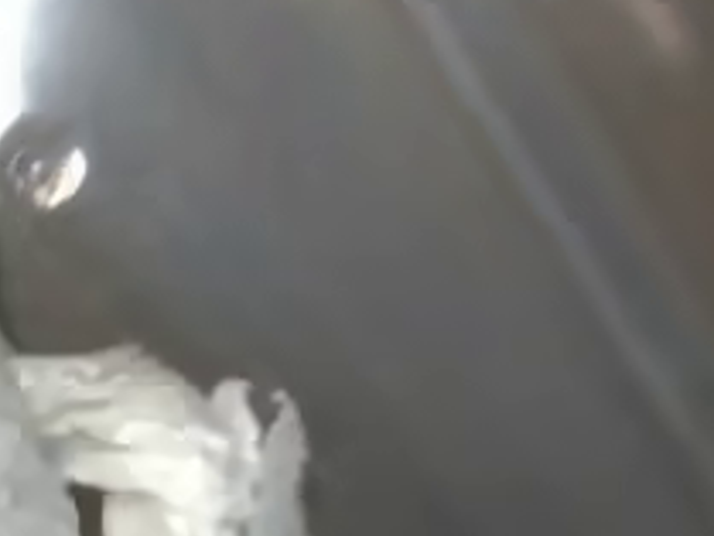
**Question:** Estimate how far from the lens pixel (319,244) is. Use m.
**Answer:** It's 0.211 m away.

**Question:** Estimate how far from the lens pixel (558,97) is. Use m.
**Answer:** It's 0.220 m away.

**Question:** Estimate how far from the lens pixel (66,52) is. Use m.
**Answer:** It's 0.203 m away.

